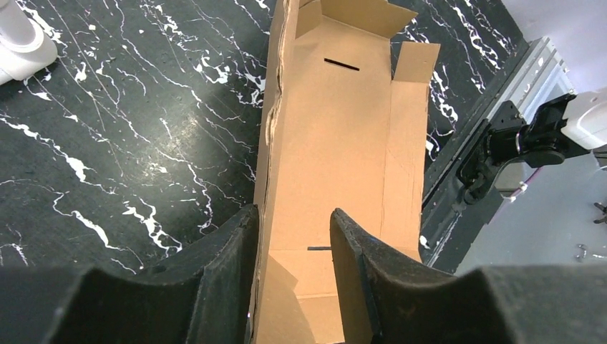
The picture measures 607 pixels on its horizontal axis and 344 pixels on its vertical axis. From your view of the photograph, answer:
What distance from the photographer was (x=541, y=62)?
0.64 m

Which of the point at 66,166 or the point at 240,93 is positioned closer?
the point at 66,166

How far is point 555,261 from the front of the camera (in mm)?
621

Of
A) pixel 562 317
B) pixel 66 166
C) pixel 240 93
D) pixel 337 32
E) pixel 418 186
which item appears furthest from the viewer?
pixel 418 186

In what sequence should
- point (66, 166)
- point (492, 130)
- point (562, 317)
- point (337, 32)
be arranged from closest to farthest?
point (562, 317)
point (66, 166)
point (337, 32)
point (492, 130)

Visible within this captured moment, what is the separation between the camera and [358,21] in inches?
17.19

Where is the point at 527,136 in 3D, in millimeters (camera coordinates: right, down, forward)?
(354, -59, 473)

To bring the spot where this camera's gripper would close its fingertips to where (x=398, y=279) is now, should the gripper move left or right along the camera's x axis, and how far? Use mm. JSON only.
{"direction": "right", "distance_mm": 23}

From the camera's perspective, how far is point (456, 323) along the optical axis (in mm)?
38

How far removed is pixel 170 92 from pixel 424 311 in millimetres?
380

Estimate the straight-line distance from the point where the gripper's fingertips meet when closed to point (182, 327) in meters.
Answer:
0.09

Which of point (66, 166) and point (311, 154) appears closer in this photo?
point (66, 166)

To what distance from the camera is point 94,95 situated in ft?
1.10

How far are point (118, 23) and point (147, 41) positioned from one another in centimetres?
3.5

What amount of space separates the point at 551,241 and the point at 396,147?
1.422 ft

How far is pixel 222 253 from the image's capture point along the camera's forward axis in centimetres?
8.6

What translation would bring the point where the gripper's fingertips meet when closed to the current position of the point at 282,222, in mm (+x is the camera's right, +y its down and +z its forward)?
(-18, 44, 253)

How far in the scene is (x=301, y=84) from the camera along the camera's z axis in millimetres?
415

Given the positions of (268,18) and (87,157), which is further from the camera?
(268,18)

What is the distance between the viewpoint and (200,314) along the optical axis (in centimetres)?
6.2

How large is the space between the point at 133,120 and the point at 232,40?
15.7cm

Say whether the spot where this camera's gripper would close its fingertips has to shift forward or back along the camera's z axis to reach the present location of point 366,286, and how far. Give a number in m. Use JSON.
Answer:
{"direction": "back", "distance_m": 0.077}

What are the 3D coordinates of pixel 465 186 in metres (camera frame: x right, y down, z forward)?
(0.292, 0.020, 0.536)

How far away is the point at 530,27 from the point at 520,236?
425 millimetres

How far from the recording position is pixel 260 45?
41.0 cm

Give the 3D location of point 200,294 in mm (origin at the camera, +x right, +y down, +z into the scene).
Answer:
(-19, 24, 61)

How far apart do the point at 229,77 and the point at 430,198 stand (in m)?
0.37
